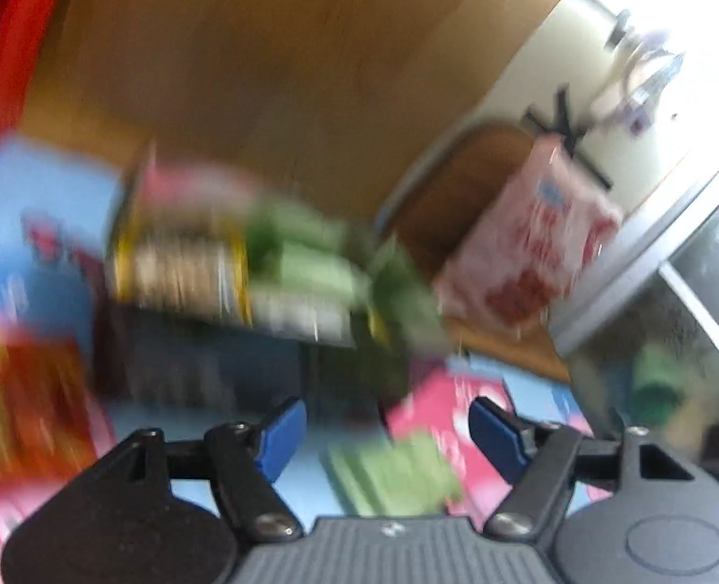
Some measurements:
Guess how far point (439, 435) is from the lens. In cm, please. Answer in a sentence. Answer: Point (439, 435) is at a depth of 30.3 centimeters.
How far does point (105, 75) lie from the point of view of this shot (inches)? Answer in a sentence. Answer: Point (105, 75) lies at roughly 10.8 inches from the camera.
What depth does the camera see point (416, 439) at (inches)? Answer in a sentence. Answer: Relative to the camera, point (416, 439) sits at a depth of 10.0 inches.
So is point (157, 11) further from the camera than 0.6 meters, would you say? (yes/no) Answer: no
